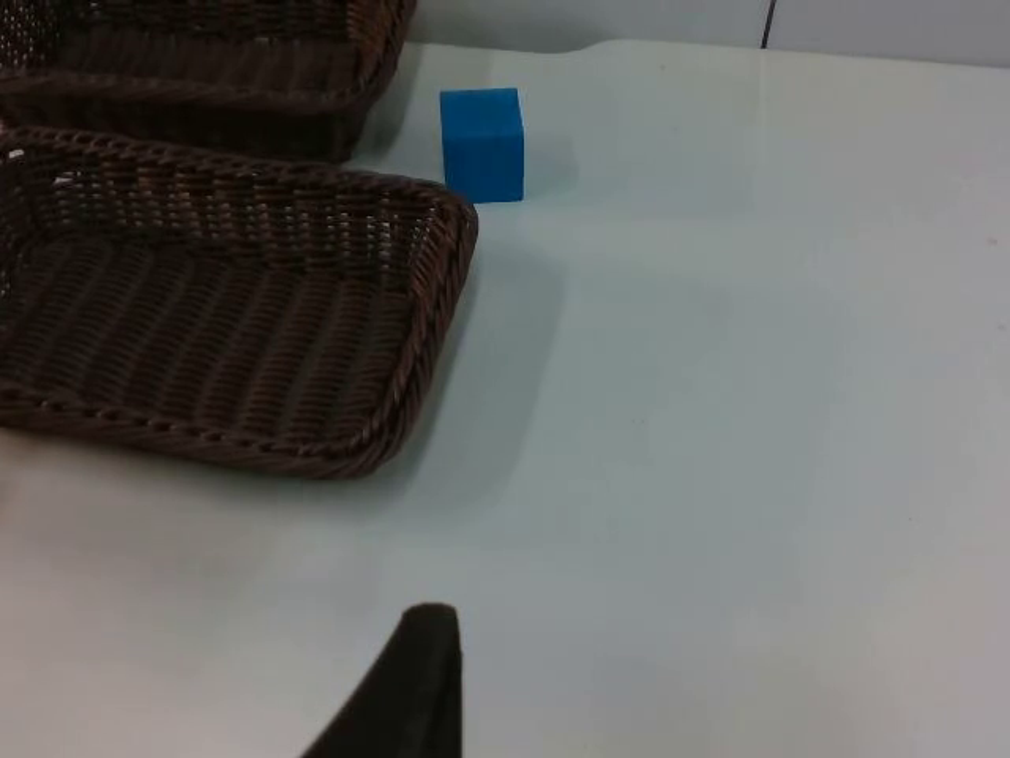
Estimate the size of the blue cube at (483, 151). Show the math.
Physical size ≈ 6.6 cm
Opposite edges: (480, 91), (486, 201)
Size in pixels = √((486 − 480)² + (201 − 91)²) = 110 px
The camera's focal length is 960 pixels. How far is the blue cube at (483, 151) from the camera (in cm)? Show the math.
Depth = focal length × physical size / size in pixels = 960 × 6.6 / 110 = 57.6 cm
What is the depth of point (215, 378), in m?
0.491
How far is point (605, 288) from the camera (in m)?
0.556
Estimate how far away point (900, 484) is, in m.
0.466
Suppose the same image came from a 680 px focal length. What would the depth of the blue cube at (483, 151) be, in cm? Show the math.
Depth = focal length × physical size / size in pixels = 680 × 6.6 / 110 = 40.8 cm
